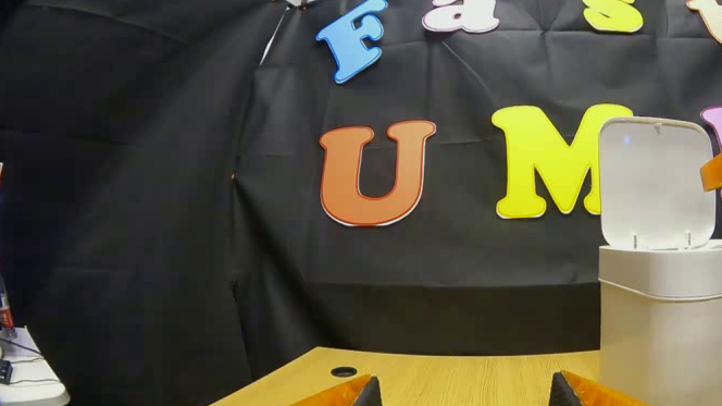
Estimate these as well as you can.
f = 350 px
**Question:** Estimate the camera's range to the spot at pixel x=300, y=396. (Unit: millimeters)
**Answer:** 475

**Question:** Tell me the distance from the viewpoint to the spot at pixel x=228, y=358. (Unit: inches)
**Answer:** 30.4

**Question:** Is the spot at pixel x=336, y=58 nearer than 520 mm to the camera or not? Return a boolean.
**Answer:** False

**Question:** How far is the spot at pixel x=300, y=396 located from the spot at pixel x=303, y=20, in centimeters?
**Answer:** 123.4

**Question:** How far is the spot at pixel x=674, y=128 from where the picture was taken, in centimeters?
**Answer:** 31.8

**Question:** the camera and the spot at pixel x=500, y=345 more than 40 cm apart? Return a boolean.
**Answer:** True

